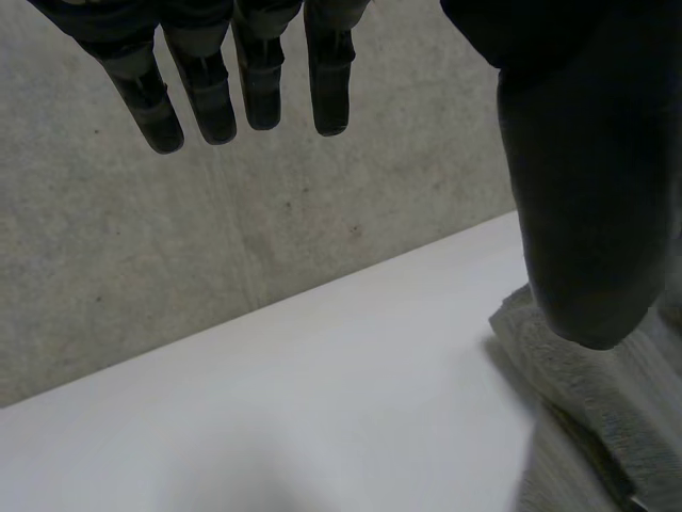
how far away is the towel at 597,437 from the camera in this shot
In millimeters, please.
272 mm
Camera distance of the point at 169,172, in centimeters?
60.7 cm
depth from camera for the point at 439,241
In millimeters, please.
841 mm
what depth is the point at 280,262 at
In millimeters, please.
708 mm
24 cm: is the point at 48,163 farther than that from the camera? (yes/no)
yes
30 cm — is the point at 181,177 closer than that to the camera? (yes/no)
no
